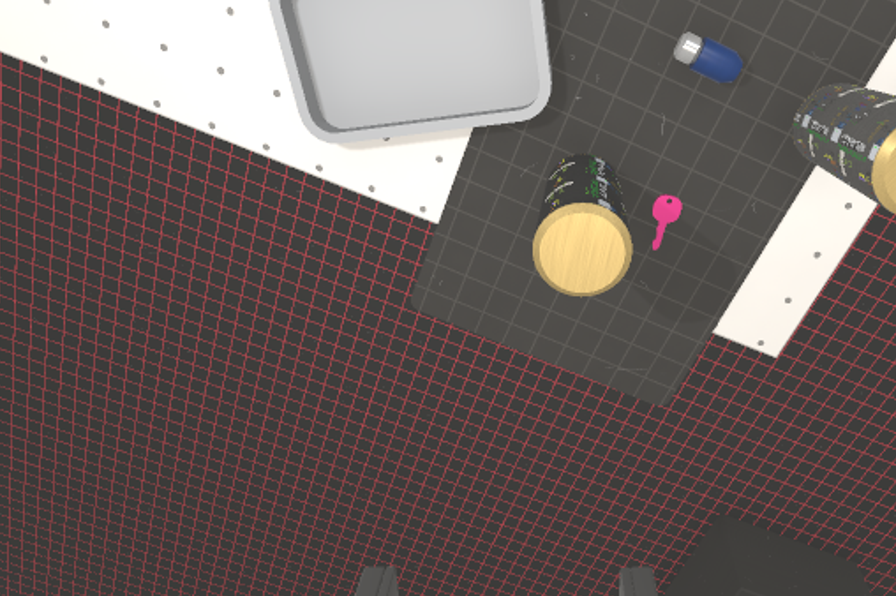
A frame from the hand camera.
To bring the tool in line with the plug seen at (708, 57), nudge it right.
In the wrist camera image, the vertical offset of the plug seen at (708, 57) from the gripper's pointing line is 9.7 centimeters up.
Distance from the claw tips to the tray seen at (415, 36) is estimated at 37.5 centimeters.
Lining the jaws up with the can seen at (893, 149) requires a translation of 17.2 centimeters to the right and 5.7 centimeters up.
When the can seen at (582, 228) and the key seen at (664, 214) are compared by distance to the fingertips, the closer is the can.
